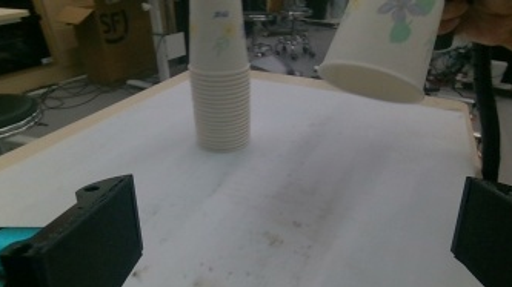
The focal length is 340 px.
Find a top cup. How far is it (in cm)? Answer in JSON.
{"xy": [217, 34], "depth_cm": 35.0}
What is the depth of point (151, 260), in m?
0.273
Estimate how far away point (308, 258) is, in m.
0.279
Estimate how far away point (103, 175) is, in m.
0.375
